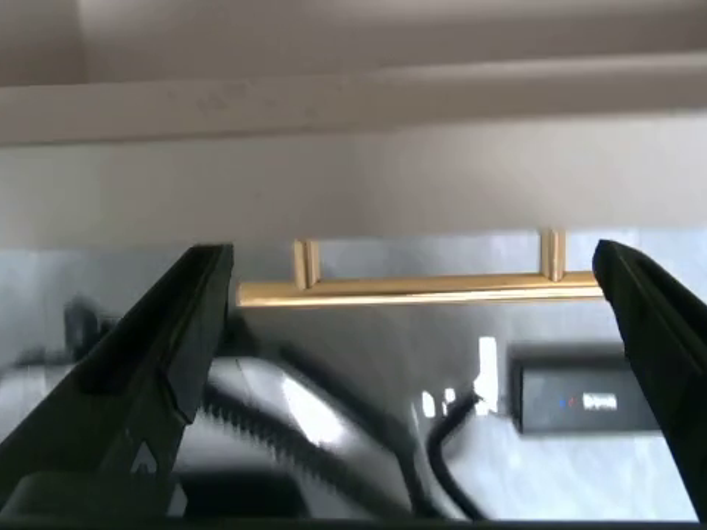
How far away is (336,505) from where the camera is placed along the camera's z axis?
410 millimetres

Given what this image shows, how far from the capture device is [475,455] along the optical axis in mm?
660

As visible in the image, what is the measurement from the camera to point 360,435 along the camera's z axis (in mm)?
419

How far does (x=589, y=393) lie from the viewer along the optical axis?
2.028 feet

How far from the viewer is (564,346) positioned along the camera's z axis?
24.89 inches

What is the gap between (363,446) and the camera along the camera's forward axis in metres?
0.417

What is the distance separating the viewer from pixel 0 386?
403 mm

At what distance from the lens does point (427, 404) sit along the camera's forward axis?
0.663 m
